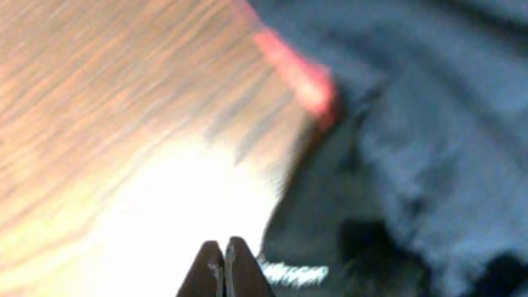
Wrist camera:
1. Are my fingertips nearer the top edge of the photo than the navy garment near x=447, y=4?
No.
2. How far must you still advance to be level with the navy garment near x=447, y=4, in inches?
Still 6.0 in.
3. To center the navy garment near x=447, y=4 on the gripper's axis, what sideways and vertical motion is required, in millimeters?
Go 124 mm to the right and 43 mm up.
